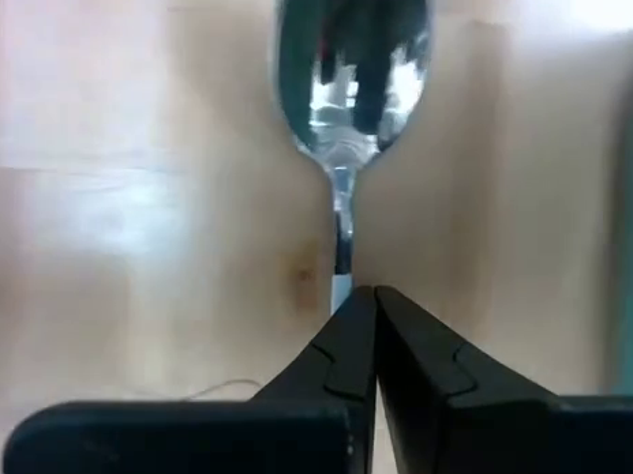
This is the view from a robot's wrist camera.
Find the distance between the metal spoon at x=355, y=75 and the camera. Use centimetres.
Approximately 9.3 cm.

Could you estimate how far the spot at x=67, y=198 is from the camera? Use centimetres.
Approximately 9.2 cm.

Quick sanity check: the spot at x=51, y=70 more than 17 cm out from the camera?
No.

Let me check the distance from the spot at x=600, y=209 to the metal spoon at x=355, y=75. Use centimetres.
Approximately 7.4 cm.

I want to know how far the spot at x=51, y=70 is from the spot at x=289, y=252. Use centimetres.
Approximately 6.0 cm.

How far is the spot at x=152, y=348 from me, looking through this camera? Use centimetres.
Approximately 9.7 cm.

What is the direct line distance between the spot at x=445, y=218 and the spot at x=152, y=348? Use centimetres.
Approximately 7.3 cm.

